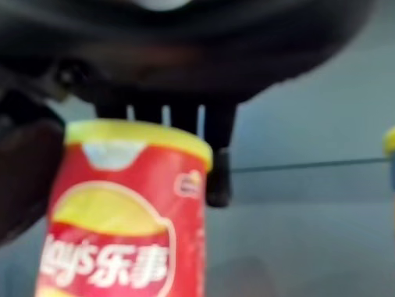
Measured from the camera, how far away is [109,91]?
7.4cm

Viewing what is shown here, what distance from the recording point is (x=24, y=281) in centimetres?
36.8

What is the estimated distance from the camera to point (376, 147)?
0.249 meters

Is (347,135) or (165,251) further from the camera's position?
(347,135)

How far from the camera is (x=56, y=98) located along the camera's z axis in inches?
2.93

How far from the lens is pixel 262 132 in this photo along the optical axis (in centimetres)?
29.1

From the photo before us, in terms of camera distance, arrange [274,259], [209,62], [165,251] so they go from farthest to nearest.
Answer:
[274,259], [165,251], [209,62]

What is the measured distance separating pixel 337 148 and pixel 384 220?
80 mm

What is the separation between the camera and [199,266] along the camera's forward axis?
0.314 ft

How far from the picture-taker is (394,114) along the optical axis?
25.1 centimetres

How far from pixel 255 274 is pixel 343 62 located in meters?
0.253

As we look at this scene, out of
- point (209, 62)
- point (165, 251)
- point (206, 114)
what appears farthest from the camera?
point (206, 114)

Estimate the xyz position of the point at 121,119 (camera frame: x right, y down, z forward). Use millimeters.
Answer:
(-33, -12, 99)

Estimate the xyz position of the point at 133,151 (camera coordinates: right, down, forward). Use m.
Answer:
(-0.023, 0.001, 0.082)

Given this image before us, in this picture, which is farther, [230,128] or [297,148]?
[297,148]

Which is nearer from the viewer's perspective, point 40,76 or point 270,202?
point 40,76

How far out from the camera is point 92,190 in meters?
0.079

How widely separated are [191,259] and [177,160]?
40 millimetres

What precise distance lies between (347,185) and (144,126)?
0.794ft

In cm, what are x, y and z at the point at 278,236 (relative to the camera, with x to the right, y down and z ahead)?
(8.8, 9.6, 25.7)

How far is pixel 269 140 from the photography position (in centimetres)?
28.6

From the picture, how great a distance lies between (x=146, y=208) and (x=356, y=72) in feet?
0.941

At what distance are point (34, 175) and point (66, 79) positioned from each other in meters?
0.043
